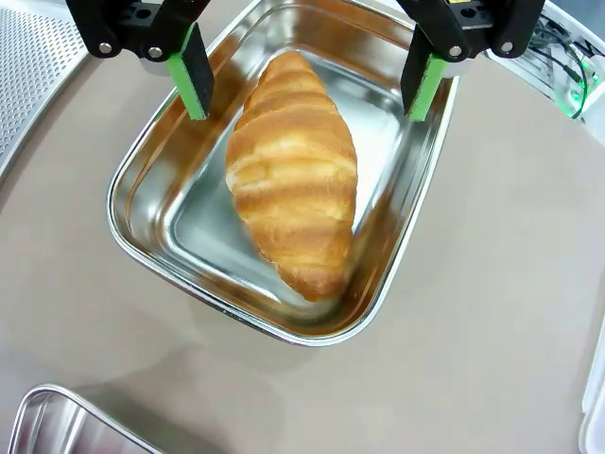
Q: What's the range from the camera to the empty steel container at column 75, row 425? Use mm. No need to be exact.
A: ~139 mm.
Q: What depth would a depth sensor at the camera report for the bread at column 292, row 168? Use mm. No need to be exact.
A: ~155 mm.
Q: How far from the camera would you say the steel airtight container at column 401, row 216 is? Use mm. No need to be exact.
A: ~151 mm.
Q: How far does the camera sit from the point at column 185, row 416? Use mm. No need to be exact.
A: ~156 mm.
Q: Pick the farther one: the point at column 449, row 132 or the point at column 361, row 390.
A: The point at column 449, row 132.
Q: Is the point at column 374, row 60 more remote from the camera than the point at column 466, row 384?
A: Yep.
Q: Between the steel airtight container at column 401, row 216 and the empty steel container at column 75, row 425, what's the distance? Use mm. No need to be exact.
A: ~210 mm.
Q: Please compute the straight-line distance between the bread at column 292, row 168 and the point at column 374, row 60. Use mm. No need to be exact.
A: ~136 mm.
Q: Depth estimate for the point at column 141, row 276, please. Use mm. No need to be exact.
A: ~176 mm.
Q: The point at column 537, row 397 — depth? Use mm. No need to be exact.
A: ~171 mm.
